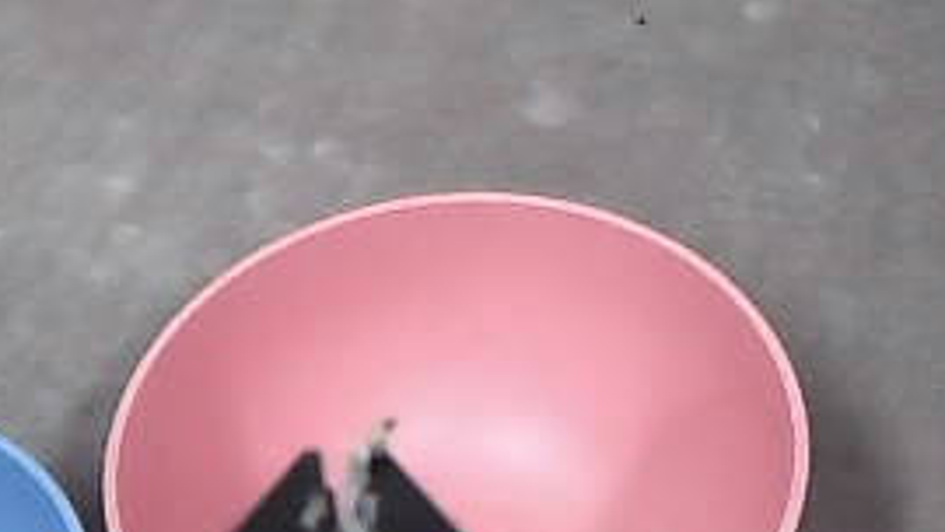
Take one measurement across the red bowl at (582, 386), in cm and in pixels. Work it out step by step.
True size ≈ 14.8 cm
Opposite edges: (141, 364), (803, 500)
Size in pixels = √((803 - 141)² + (500 - 364)²) = 676 px
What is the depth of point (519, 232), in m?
0.390
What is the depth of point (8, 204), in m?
0.519
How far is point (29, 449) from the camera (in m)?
0.440
